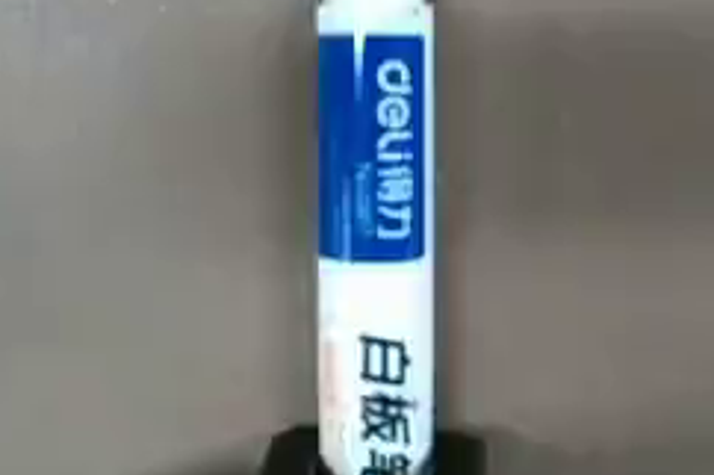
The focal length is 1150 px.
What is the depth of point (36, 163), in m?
0.152
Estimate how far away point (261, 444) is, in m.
0.155
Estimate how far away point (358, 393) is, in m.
0.140
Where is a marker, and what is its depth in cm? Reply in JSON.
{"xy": [373, 10], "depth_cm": 13.7}
